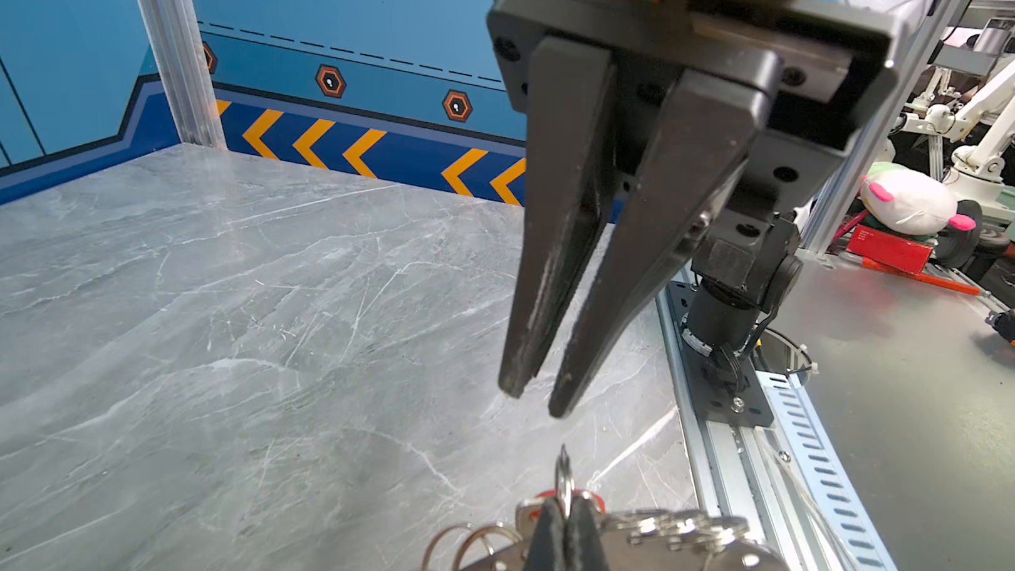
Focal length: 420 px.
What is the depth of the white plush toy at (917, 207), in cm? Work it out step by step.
Actual span ≈ 8.6 cm
Endpoints: (908, 234), (929, 176)
Apparent span = √((929 - 908)² + (234 - 176)²) = 62 px
Depth = focal length × actual span / apparent span = 420 × 8.6 / 62 = 58.3 cm
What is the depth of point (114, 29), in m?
0.55
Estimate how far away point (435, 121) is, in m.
0.66
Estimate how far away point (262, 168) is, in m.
0.60
